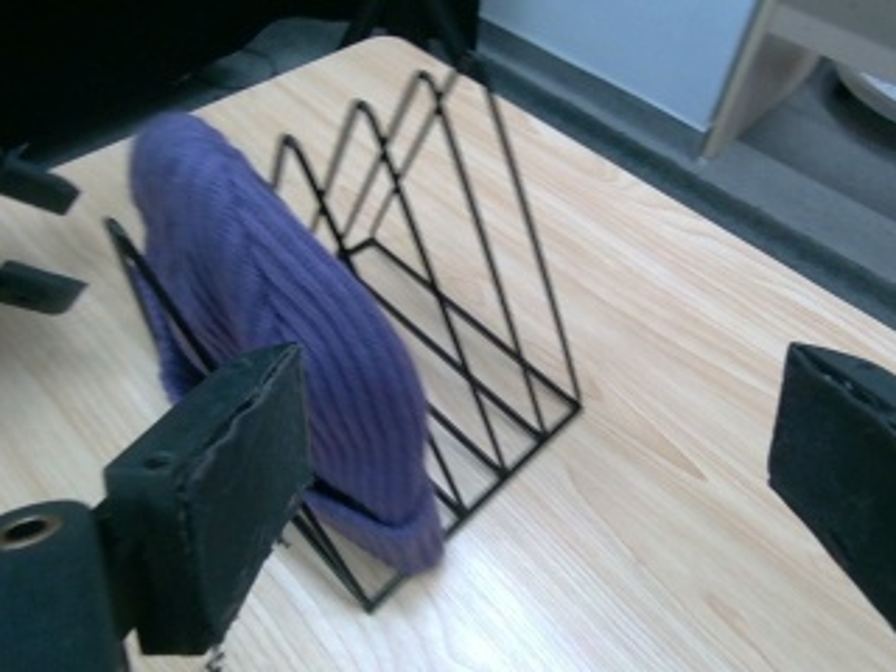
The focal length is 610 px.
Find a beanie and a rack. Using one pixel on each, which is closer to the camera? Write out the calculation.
Beanie: at (275, 323), depth ≈ 19.6 cm
Rack: at (457, 264), depth ≈ 41.6 cm
Depths: 19.6 < 41.6
Answer: beanie
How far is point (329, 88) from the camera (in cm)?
53.6
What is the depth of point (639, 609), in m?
0.289
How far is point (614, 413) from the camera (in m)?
0.353
